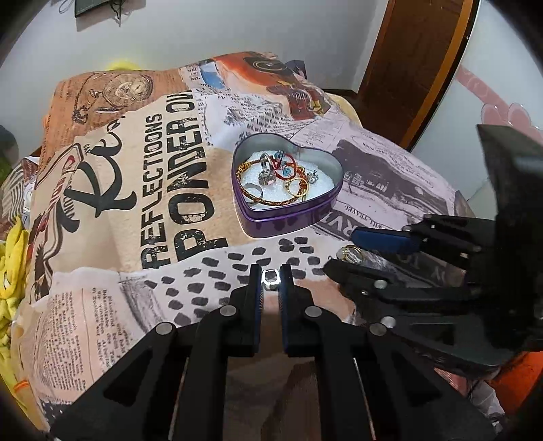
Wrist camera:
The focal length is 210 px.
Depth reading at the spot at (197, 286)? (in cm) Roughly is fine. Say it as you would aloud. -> thirteen centimetres
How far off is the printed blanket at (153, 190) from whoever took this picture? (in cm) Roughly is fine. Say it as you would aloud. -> seventeen centimetres
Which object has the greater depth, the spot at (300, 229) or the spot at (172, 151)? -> the spot at (172, 151)
